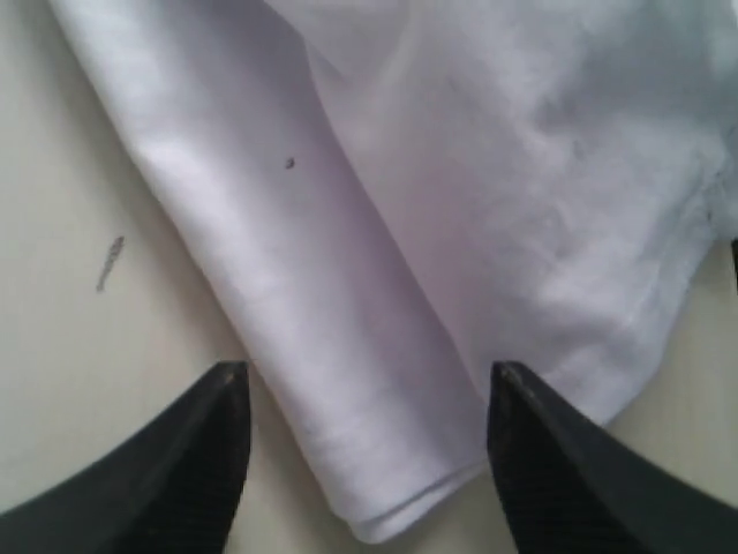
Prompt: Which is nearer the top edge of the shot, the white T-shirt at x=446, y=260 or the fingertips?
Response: the white T-shirt at x=446, y=260

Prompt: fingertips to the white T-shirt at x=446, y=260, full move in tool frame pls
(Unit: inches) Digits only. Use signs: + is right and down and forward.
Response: 0.7, -0.7, 1.3

